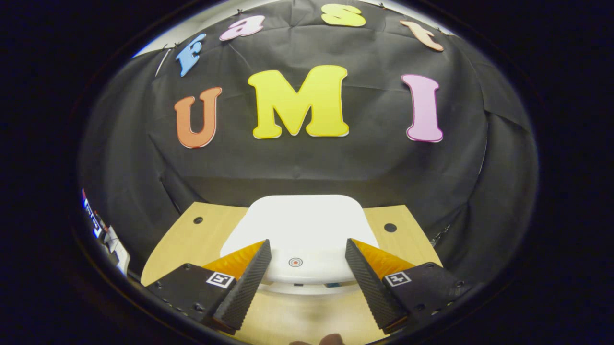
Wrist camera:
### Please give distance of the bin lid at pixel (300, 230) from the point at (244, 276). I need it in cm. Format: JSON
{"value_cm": 13.7}

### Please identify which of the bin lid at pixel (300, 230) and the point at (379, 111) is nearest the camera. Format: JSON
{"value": "bin lid at pixel (300, 230)"}

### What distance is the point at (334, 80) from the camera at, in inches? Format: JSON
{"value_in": 16.1}

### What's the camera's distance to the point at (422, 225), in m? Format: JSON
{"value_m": 0.632}

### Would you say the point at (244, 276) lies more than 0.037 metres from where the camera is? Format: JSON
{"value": true}

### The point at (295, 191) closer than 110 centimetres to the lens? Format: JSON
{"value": true}

